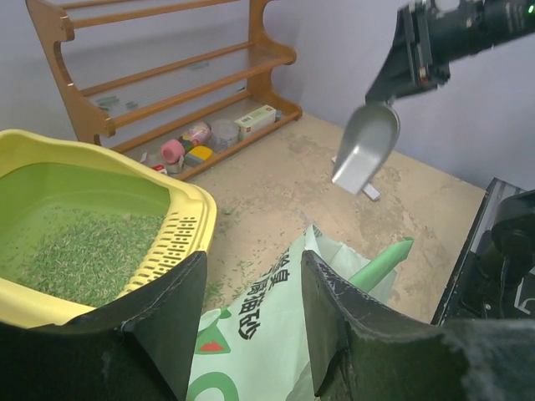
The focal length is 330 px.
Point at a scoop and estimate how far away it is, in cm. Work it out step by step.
Pixel: (372, 129)
Opposite edges: (344, 188), (386, 104)
Size in pixels = sqrt((386 - 344)**2 + (188 - 104)**2) = 94 px
Physical size ~ 13.4 cm
Depth = focal length * physical size / size in pixels = 330 * 13.4 / 94 = 47.0 cm
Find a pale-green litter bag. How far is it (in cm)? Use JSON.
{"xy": [252, 348], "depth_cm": 26.3}
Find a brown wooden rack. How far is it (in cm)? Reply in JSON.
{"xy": [56, 21], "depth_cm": 43.5}
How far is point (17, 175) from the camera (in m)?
0.517
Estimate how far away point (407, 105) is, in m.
0.769
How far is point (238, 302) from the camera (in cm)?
32.3
